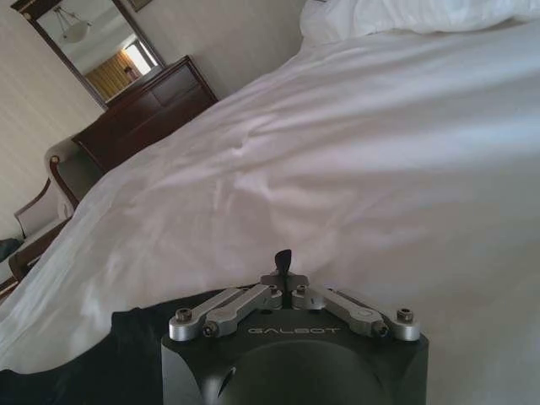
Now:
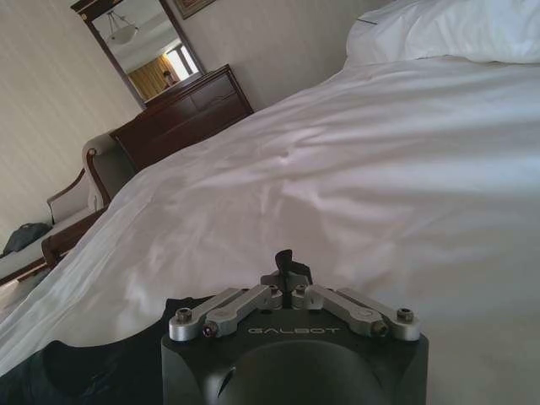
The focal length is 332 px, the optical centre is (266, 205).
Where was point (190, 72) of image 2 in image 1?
[151, 66]
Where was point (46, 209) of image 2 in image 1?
[15, 223]
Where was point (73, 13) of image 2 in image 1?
[15, 13]
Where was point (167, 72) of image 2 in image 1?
[128, 69]
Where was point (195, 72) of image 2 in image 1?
[156, 65]
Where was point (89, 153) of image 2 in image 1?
[52, 160]
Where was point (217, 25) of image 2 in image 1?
[172, 15]
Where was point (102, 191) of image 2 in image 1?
[71, 198]
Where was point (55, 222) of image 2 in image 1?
[26, 235]
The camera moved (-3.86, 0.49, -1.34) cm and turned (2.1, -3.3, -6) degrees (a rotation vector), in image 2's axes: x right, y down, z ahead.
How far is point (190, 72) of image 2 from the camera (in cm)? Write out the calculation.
Same point in image 1: (151, 66)
Lens distortion: small
Corrected for the turn = (151, 66) rotated by (-2.1, 3.3, 6) degrees = (187, 72)
Parallax in x = 187 − 190 = -3 px, too small to triangulate
Depth by eye ≈ 302.7 cm
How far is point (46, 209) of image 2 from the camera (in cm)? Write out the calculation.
Same point in image 1: (15, 223)
Lens distortion: small
Corrected for the turn = (15, 223) rotated by (-2.1, 3.3, 6) degrees = (42, 210)
Parallax in x = 42 − 46 = -4 px, too small to triangulate
Depth by eye ≈ 344.5 cm
